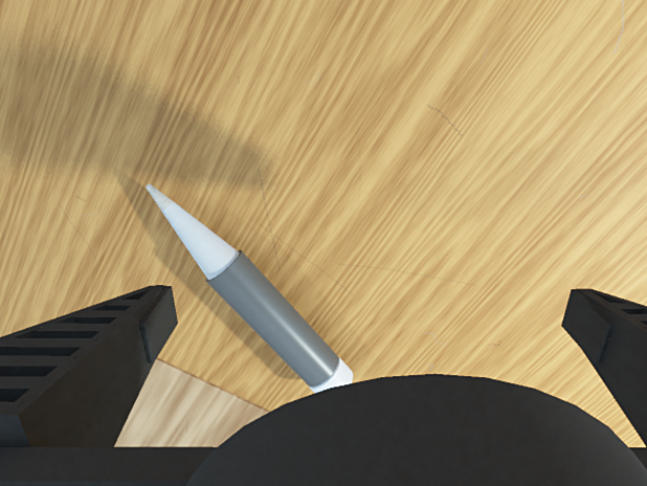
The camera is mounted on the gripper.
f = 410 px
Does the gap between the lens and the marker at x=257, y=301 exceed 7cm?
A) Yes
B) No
A
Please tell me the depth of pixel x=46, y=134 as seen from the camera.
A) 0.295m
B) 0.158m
B
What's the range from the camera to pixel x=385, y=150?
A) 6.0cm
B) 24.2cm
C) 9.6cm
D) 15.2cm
D
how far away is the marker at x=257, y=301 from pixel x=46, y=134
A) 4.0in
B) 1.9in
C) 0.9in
A
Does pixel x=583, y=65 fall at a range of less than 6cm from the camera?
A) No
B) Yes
A
